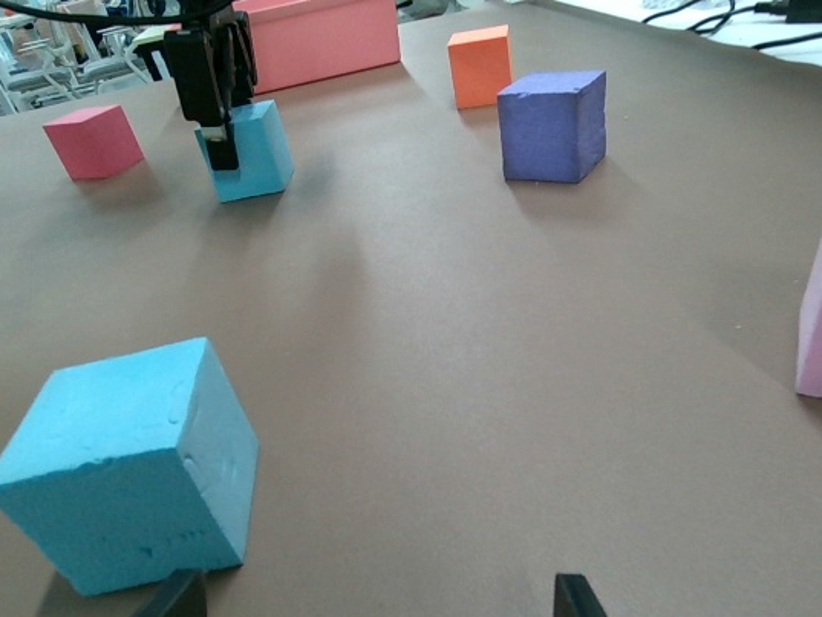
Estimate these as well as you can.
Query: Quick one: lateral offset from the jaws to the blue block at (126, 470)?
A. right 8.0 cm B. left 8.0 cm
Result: B.
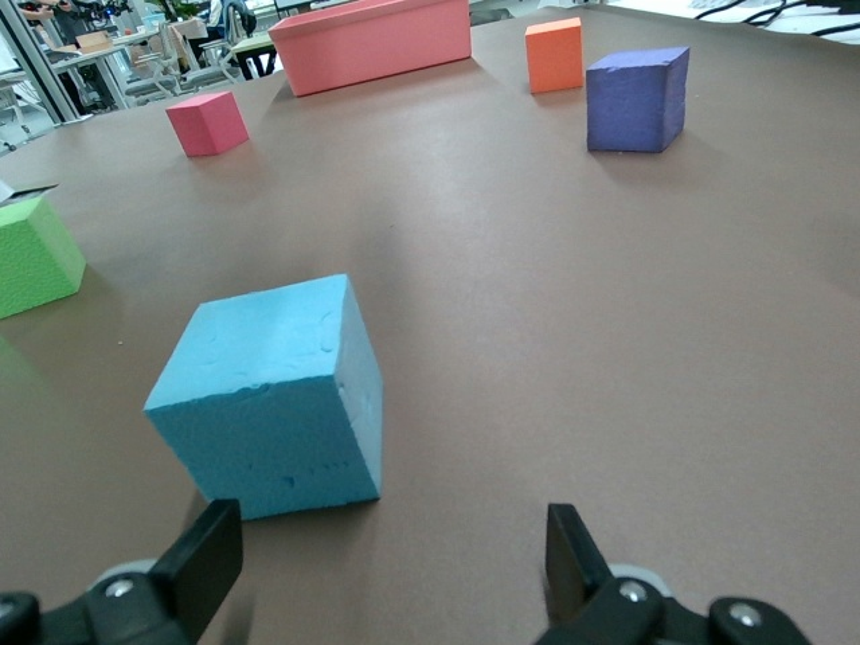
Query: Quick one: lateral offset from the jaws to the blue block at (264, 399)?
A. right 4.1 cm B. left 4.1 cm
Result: B.
